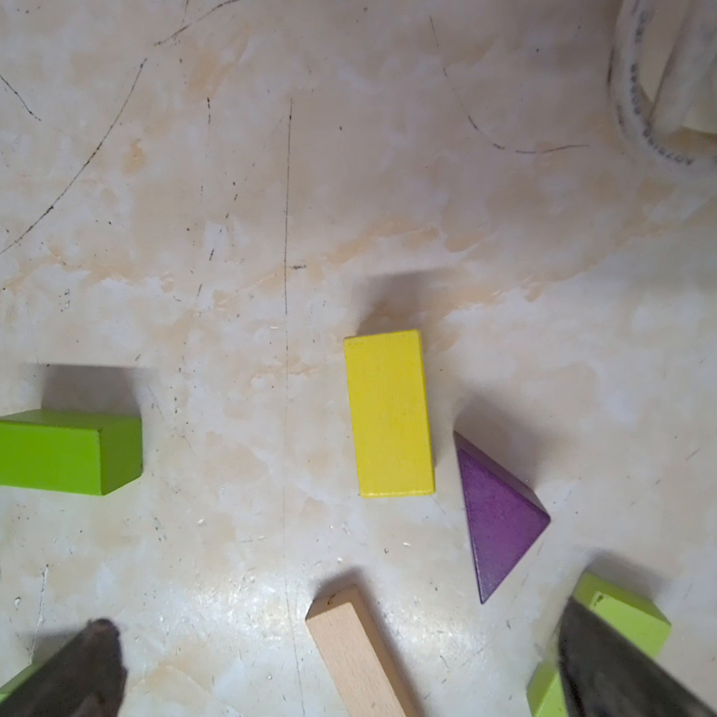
**Question:** Tell me how to nudge the arm so it's aiming right at the yellow bar @ [385, 359]. In millimeters, please.
**Answer:** 15 mm right and 19 mm up

**Question:** How far does the hand need to go straight ahead to be even with the yellow bar @ [385, 359]?
(A) 172 mm (B) 96 mm
**Answer:** B

